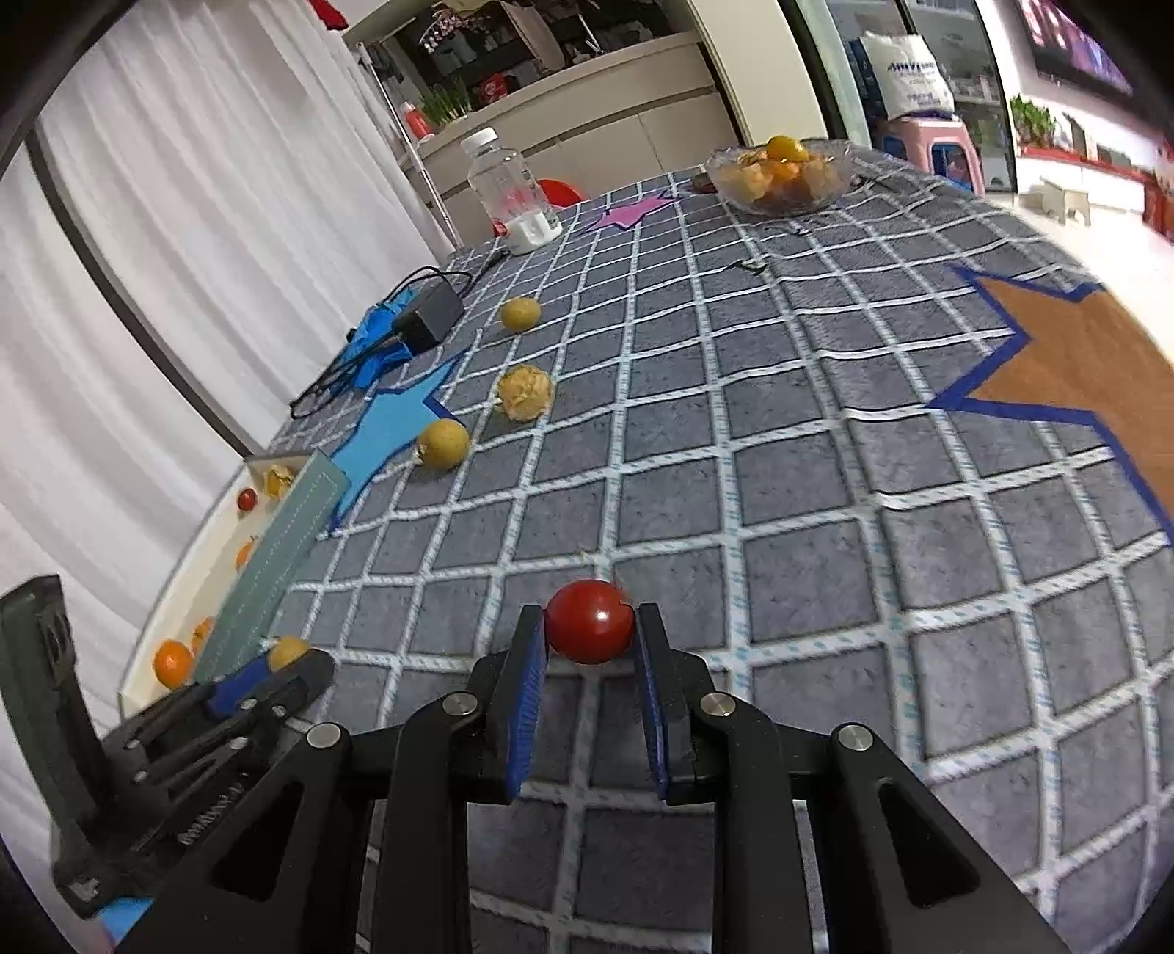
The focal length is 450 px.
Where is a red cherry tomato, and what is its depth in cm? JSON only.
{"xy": [588, 617], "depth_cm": 10.8}
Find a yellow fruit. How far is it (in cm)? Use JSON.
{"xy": [442, 445], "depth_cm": 21.5}
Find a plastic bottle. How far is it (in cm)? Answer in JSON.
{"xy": [519, 213], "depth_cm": 42.7}
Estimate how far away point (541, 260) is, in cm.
42.0
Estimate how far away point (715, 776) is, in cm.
6.1
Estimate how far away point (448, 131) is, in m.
1.111
